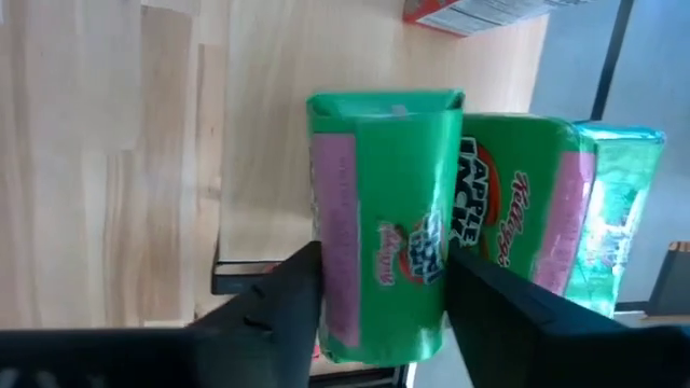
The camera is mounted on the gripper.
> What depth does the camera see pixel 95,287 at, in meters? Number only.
0.321
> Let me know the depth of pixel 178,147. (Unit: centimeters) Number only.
31.3
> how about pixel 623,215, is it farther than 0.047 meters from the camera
yes
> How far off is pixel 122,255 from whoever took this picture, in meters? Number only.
0.322
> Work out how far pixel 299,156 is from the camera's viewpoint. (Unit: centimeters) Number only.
20.0
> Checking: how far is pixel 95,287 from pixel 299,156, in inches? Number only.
10.4
